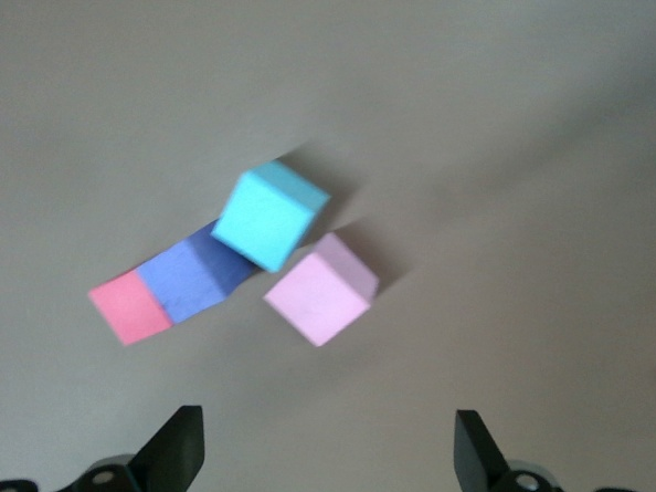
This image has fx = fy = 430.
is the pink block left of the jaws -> yes
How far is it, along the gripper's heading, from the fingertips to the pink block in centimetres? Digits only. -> 18.1
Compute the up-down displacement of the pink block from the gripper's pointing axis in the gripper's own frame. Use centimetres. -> 3.0 up
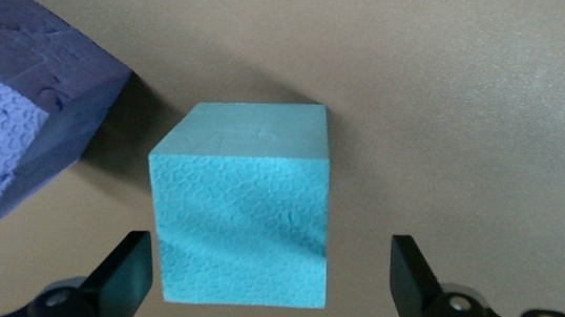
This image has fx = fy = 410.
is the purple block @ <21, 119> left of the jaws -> yes
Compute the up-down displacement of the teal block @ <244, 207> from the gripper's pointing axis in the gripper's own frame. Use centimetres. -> 2.9 up
